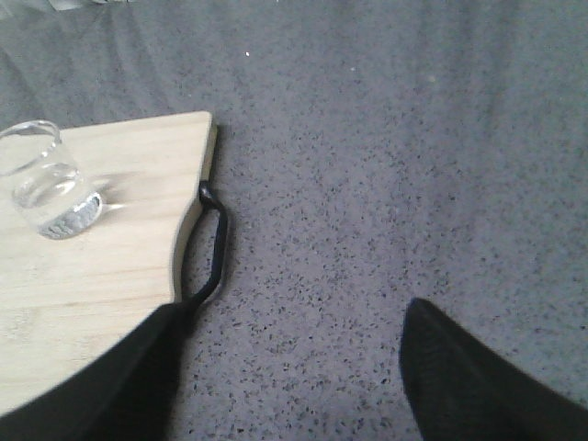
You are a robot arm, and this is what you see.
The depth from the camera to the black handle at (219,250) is 27cm.
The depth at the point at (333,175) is 32cm.
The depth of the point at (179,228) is 28cm.
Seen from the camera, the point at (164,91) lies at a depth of 43cm.
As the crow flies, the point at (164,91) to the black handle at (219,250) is 23cm.
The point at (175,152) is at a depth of 33cm.
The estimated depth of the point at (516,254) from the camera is 25cm.
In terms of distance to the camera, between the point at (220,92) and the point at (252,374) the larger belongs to the point at (220,92).
